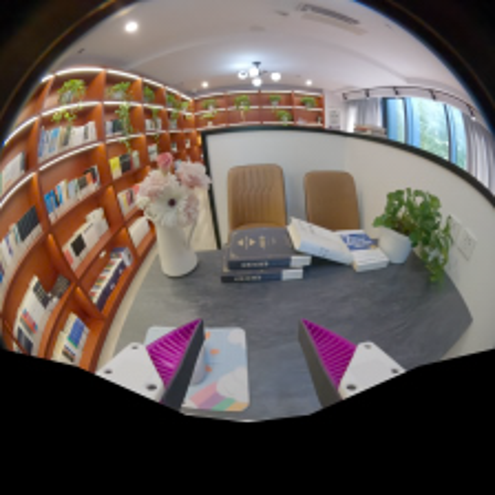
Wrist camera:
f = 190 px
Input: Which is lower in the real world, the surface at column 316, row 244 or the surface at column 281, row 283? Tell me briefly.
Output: The surface at column 281, row 283 is lower.
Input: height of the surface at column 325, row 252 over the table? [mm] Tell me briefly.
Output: Its height is 66 mm.
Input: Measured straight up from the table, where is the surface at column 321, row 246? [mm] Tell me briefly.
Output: It's 85 mm up.
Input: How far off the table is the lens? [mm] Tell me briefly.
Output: It's 398 mm up.
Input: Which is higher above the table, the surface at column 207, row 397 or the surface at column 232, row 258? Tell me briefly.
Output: It's the surface at column 232, row 258.
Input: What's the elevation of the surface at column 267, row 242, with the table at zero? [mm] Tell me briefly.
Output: It's 68 mm up.
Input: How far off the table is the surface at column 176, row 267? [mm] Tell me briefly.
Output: It's 34 mm up.
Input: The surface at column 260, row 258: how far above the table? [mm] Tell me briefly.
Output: Its height is 66 mm.
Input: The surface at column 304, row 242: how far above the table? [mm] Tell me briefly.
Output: Its height is 103 mm.
